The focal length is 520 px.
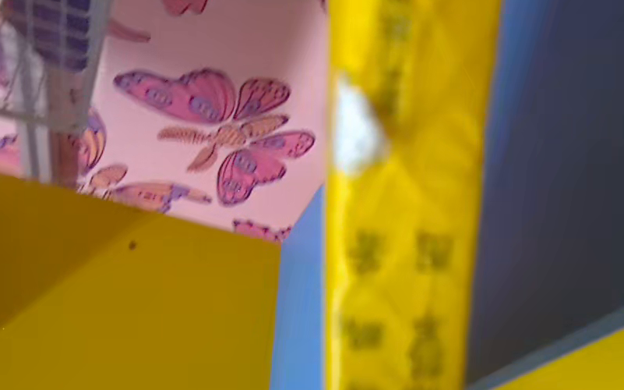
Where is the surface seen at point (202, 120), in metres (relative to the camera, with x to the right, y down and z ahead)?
(-0.114, -0.073, 0.590)

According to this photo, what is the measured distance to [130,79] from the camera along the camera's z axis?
551 mm

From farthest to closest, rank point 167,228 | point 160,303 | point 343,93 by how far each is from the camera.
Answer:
point 167,228 → point 160,303 → point 343,93

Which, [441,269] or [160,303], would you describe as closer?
[441,269]

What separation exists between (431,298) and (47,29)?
0.825ft

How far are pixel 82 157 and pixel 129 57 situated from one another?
0.650 feet

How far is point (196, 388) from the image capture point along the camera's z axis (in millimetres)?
412

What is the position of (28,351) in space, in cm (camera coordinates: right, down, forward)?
(-19.4, 10.3, 38.9)

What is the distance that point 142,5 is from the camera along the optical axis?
1.547 feet

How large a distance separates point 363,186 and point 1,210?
1.490 ft

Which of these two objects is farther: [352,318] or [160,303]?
[160,303]

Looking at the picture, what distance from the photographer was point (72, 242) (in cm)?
43.9

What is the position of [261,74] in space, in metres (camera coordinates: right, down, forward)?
(-0.045, -0.107, 0.521)

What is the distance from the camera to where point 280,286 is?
478mm

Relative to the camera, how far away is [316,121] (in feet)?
1.849

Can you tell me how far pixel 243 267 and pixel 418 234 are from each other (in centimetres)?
44.0

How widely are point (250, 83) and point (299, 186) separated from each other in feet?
0.567

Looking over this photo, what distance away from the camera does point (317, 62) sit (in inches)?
19.56

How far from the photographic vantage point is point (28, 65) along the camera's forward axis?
27.7 cm

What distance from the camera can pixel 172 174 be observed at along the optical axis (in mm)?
683

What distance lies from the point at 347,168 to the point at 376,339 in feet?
0.053

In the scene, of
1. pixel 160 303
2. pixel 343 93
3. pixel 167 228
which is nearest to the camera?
pixel 343 93

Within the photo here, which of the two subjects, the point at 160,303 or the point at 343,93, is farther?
the point at 160,303
